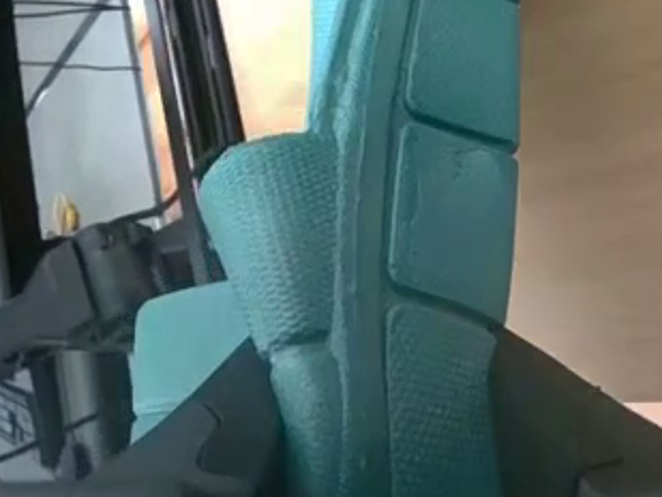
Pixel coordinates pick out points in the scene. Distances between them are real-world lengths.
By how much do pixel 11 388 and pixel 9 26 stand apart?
0.475 metres

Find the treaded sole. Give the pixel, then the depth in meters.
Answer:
(455,249), 0.087 meters

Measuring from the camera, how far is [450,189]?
8.8cm

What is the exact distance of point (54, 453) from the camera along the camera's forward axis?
85.2 centimetres

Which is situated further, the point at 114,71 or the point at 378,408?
the point at 114,71

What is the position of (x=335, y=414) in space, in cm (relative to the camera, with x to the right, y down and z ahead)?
(0.0, 1.8, 7.7)

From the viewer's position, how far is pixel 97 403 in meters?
0.777

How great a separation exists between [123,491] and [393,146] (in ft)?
0.197

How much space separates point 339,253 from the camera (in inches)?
3.20

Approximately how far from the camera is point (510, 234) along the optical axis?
0.091 metres

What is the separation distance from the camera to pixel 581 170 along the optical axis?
0.556 ft

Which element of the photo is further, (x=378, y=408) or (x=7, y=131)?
(x=7, y=131)

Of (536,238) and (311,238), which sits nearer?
(311,238)

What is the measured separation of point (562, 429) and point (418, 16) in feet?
0.183

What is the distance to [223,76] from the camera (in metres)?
0.564

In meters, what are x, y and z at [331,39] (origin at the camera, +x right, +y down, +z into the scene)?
(0.000, -0.028, 0.091)

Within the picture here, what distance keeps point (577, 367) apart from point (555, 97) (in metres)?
0.068

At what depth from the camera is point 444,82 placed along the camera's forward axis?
3.60 inches
